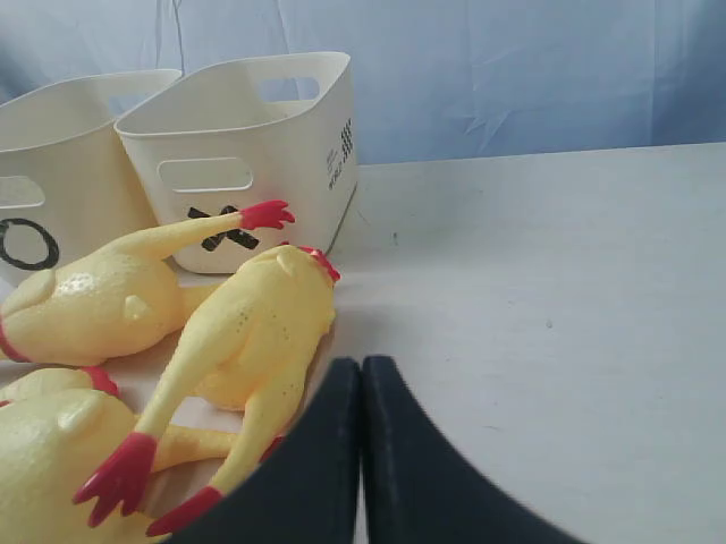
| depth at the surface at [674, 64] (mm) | 689 |
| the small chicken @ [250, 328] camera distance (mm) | 329 |
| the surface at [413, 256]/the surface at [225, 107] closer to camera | surface at [413, 256] |
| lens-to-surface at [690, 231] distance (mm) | 479 |
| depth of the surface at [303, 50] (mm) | 768 |
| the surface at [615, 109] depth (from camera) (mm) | 731 |
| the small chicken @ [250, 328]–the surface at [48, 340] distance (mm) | 171 |
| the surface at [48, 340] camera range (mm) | 398 |
